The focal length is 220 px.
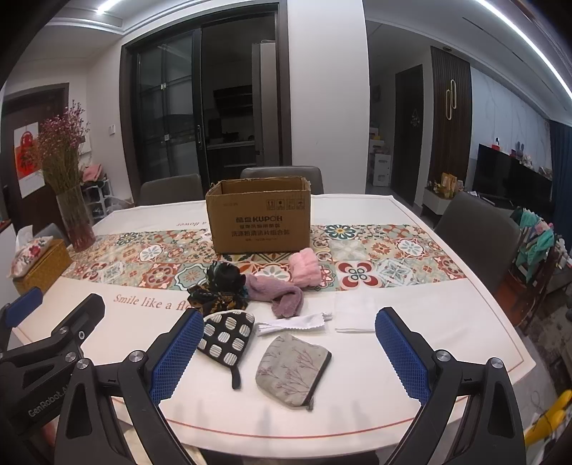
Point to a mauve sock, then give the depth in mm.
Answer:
[282,293], 374 mm

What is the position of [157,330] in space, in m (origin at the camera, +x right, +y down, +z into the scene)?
(-0.237, 0.150, 0.326)

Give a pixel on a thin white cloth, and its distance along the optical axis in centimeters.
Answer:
(294, 323), 33.7 centimeters

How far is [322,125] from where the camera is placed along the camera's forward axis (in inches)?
56.97

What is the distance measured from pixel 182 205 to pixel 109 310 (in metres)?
0.628

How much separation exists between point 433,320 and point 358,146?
1515 millimetres

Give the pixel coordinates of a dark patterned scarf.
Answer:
(218, 290)

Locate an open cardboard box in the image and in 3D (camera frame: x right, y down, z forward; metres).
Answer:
(259,218), at (-0.067, -0.063, 0.483)

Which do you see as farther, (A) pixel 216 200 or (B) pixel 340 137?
(B) pixel 340 137

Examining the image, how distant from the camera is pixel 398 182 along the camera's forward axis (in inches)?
128.60

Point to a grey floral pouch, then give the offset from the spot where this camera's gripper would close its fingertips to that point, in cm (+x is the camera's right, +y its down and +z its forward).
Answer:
[290, 368], offset (0.1, 12.5, 13.1)

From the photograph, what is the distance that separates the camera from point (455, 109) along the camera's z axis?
5.668 ft

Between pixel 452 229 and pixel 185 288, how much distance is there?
84.1 centimetres

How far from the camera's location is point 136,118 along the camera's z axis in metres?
1.441

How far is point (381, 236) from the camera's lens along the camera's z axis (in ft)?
1.950

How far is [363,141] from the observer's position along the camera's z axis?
1487 millimetres

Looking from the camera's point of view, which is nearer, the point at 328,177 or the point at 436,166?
the point at 328,177

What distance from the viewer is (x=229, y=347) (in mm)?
283

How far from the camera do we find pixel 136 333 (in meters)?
0.313

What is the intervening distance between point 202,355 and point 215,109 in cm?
403.1

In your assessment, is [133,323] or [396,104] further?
[396,104]

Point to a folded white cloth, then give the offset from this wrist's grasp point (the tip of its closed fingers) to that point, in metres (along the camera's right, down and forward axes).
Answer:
(354,317), offset (0.110, 0.084, 0.222)

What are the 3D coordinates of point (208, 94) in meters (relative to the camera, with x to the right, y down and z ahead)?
(-1.391, -2.625, 2.973)
